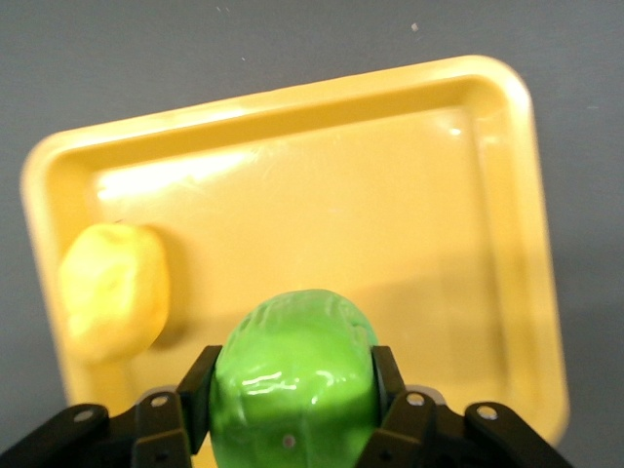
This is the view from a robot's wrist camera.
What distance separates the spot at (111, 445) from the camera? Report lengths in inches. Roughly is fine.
4 inches.
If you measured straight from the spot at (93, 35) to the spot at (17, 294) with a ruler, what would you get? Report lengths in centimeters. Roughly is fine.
20 centimeters.
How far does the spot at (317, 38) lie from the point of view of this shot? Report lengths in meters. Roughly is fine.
0.26 meters.
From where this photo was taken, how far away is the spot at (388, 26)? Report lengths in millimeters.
259 millimeters.
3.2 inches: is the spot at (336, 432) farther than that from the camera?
Yes.
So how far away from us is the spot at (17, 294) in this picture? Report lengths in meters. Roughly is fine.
0.29 meters.
